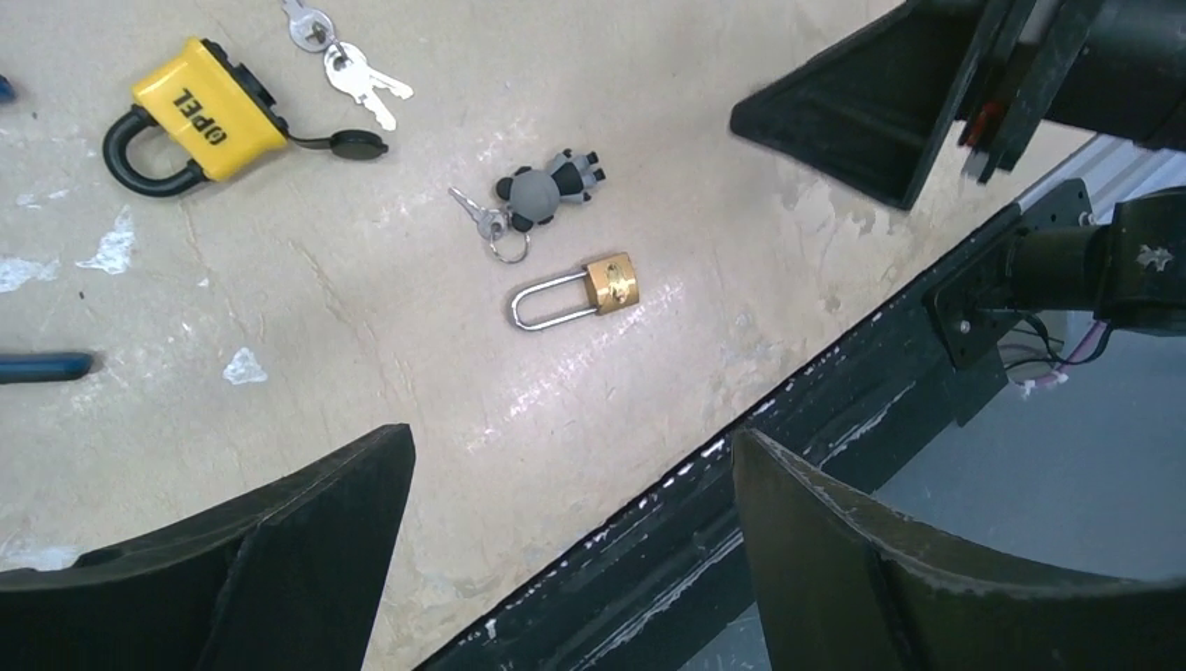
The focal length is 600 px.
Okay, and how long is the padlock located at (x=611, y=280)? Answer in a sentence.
The estimate for the length of the padlock located at (x=611, y=280) is 7.2 centimetres.
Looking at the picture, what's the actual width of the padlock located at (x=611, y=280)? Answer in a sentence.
The padlock located at (x=611, y=280) is approximately 2.5 centimetres in width.
